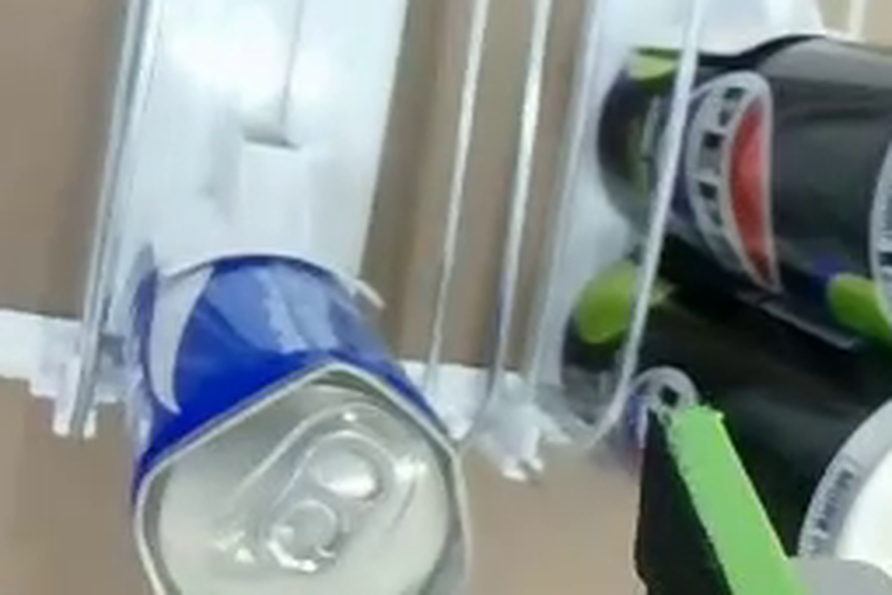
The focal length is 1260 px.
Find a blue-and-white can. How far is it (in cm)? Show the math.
Position in the image: (295, 495)
Opposite edges: (136, 469), (457, 459)
Size in the image = sqrt((457 - 136)**2 + (469 - 459)**2) = 321 px
Actual size ~ 4.8 cm
Depth = focal length * actual size / size in the image = 1260 * 4.8 / 321 = 18.8 cm
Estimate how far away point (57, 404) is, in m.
0.32
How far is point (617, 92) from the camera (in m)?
0.32
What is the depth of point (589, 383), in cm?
31.6
